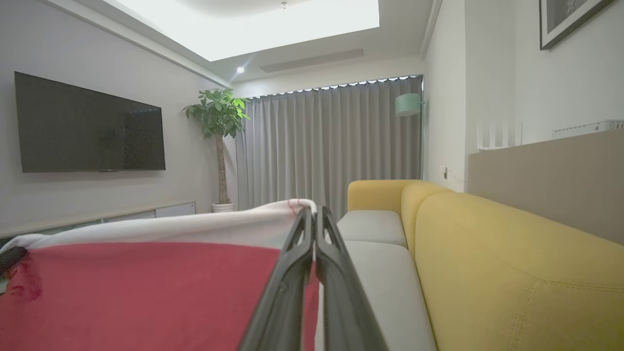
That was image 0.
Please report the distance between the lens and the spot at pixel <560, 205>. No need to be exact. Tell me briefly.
Looks like 2 feet.
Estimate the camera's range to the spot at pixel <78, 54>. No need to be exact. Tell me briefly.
7 feet, roughly.
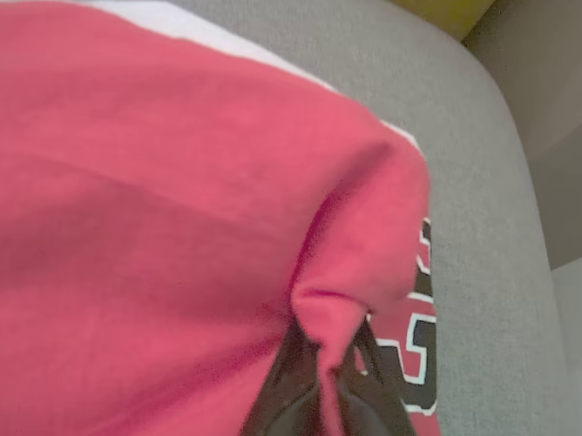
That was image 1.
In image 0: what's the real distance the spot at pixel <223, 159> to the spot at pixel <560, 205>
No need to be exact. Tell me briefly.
About 12 feet, straight-line.
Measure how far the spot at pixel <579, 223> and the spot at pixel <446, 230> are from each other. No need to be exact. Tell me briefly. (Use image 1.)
My estimate is 1 foot.
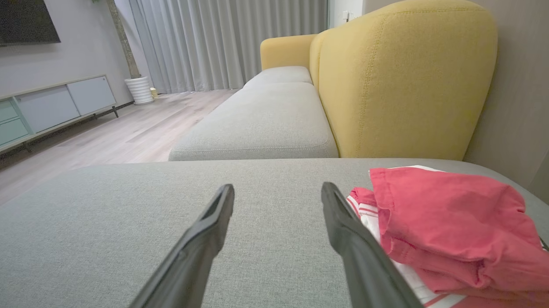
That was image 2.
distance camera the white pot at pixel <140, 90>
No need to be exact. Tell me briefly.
Roughly 11 feet from the viewpoint.
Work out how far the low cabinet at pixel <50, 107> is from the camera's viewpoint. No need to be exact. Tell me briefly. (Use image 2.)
Its depth is about 6 feet.
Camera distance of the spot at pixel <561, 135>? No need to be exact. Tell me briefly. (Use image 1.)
I'd estimate 1 foot.
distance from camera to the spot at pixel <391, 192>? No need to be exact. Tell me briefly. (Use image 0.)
Somewhere near 9 feet.
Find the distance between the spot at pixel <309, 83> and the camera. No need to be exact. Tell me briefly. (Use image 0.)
It's 12 feet away.
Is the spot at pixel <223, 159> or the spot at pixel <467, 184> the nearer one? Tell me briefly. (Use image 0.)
That would be the spot at pixel <467, 184>.
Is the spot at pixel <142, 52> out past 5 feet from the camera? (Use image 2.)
Yes.
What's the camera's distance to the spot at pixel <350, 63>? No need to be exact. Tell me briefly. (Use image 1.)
Somewhere near 1 foot.
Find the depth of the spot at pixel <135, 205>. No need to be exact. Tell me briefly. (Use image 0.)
It's 8 feet away.
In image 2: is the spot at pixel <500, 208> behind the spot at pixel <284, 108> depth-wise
No.
